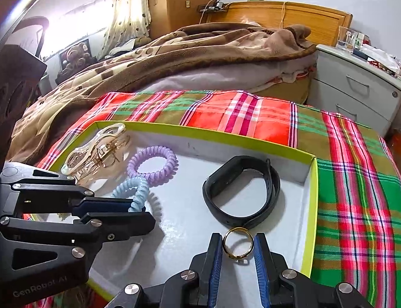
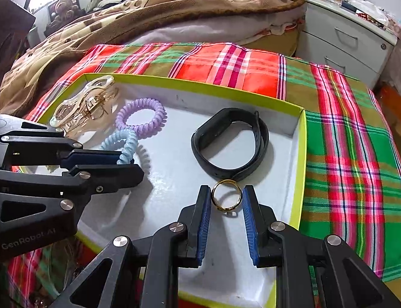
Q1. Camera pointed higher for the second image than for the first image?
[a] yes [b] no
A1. b

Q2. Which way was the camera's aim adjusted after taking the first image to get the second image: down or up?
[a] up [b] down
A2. b

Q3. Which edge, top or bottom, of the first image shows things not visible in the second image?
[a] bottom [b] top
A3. b

